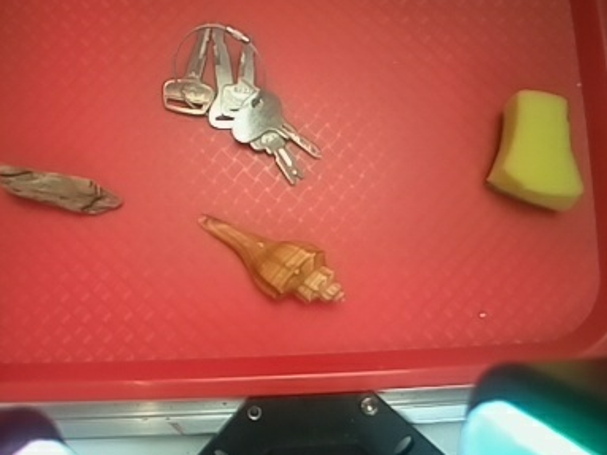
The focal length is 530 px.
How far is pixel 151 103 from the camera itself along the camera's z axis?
0.958ft

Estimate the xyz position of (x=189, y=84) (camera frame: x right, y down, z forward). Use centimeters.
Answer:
(-6.4, -8.0, 29.4)

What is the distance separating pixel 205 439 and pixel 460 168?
0.209 metres

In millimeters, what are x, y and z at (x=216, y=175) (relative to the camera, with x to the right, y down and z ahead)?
(-48, -29, 292)

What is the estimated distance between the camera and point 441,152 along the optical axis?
12.05 inches

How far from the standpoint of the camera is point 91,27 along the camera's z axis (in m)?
0.293

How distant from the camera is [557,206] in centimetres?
29.5

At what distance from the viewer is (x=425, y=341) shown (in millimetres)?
293

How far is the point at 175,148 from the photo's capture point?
0.291m

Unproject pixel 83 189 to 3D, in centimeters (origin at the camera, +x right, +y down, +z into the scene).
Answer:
(-11.8, -2.1, 27.6)

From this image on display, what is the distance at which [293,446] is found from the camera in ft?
0.855

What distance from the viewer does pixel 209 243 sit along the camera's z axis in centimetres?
28.7

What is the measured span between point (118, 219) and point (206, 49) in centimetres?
10.8

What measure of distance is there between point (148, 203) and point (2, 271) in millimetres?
88

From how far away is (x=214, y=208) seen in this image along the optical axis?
29.0 cm

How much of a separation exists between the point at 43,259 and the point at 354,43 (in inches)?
8.40

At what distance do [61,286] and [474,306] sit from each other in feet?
0.756

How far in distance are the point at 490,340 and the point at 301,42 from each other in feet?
0.660
